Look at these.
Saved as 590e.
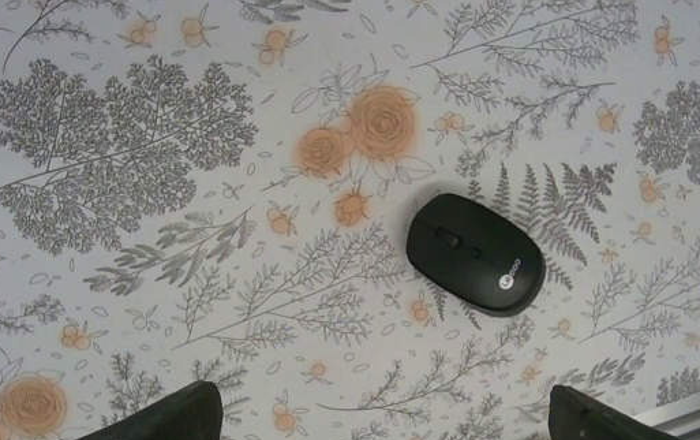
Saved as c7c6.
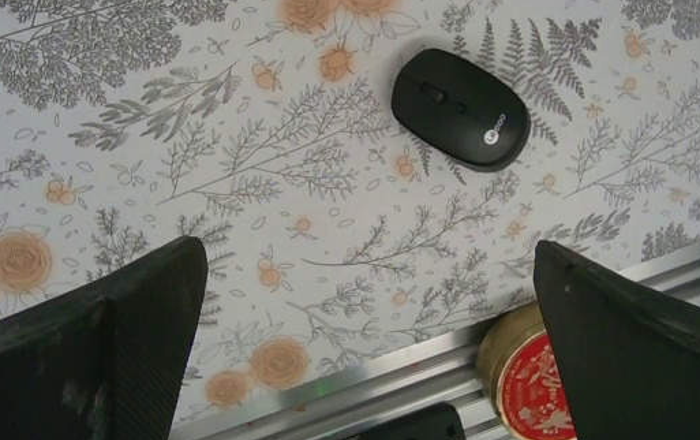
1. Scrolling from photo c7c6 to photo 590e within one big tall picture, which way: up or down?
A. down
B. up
B.
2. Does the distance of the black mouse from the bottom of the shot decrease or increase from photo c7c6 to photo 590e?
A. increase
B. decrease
B.
